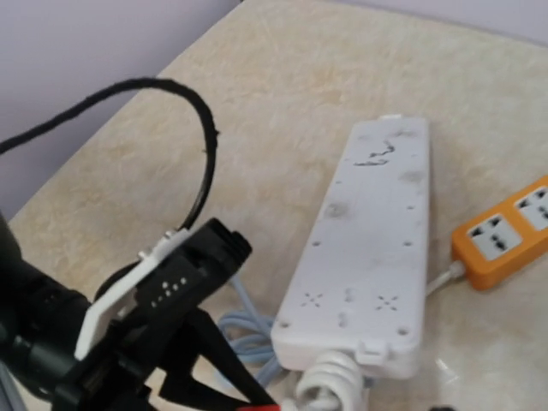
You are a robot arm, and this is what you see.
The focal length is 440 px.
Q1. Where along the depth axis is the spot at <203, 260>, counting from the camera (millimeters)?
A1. ~174 millimeters

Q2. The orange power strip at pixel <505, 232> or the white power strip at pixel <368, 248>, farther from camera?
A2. the orange power strip

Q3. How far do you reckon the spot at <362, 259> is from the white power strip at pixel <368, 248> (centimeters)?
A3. ~1.0 centimeters

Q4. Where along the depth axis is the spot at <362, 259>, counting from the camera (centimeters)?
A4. ~26.0 centimeters

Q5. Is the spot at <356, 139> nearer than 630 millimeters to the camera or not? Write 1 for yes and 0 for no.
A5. 1

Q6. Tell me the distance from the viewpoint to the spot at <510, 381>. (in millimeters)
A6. ~292 millimeters

